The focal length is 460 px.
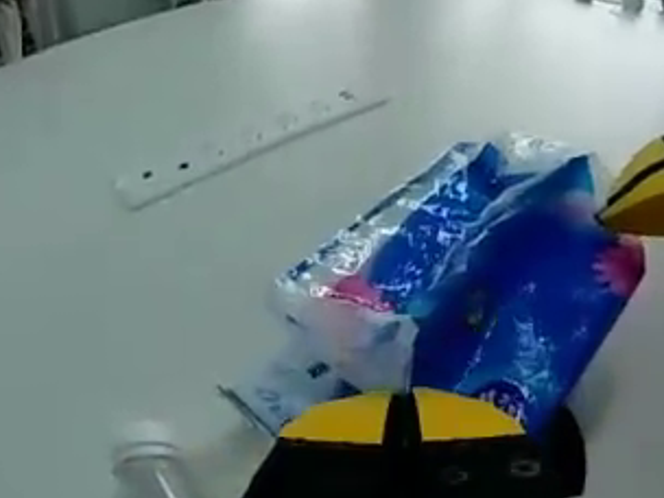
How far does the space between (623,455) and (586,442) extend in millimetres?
23

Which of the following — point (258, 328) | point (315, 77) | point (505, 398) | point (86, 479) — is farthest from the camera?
point (315, 77)

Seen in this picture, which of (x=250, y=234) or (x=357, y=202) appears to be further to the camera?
(x=357, y=202)

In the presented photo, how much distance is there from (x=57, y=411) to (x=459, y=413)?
0.745 ft

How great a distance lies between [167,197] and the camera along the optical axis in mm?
358

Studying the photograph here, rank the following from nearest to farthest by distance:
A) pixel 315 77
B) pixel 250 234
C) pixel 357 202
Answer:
pixel 250 234, pixel 357 202, pixel 315 77

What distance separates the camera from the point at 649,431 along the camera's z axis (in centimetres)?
19.4

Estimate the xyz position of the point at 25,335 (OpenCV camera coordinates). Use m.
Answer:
(-0.205, 0.063, 0.253)

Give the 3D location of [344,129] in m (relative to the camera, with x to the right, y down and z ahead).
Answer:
(0.010, -0.113, 0.431)

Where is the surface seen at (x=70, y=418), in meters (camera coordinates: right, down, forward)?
(-0.148, 0.097, 0.216)

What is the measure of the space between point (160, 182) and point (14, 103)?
1.211 ft

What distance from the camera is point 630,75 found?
22.69 inches

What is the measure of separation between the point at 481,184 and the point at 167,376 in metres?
0.193

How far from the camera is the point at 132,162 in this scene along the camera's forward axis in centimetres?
39.6

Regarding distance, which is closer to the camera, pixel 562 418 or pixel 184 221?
pixel 562 418

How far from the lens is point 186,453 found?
0.208 metres

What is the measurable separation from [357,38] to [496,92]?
9.75 inches

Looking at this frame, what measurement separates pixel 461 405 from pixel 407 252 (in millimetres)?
72

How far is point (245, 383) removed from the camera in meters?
0.238

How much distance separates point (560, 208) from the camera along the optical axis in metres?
0.176

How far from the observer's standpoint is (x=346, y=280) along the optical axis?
158 millimetres

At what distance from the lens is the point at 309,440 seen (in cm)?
9.5

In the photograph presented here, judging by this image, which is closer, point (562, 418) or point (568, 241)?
point (568, 241)
